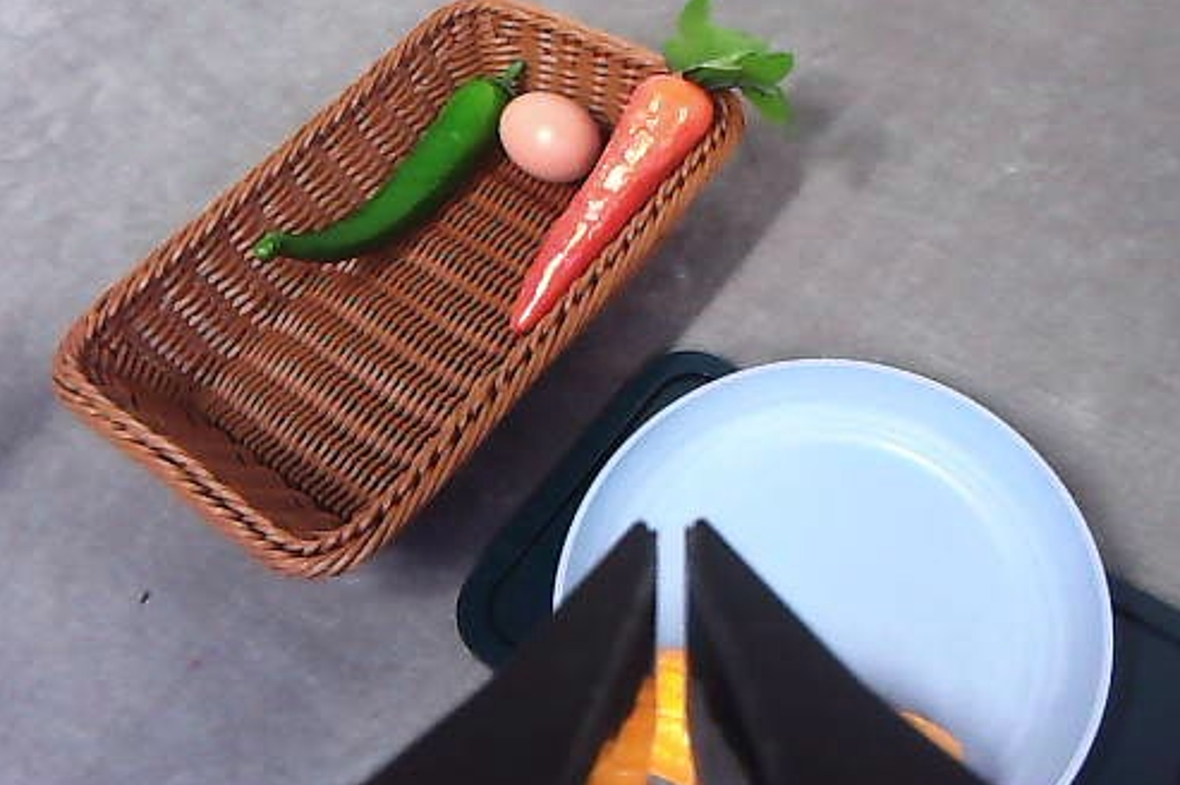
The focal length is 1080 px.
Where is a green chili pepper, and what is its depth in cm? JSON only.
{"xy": [463, 130], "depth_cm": 55.4}
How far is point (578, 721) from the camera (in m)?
0.079
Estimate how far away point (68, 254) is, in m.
0.596
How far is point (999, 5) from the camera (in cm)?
61.3
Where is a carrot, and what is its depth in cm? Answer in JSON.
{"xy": [671, 111], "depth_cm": 48.3}
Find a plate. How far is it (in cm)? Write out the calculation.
Pixel: (889, 506)
Edge pixels: (630, 440), (1110, 656)
Size in pixels = sqrt((1110 - 630)**2 + (656 - 440)**2) = 526 px
Physical size ~ 19.1 cm
Distance from the camera = focal length * physical size / size in pixels = 1080 * 19.1 / 526 = 39.2 cm
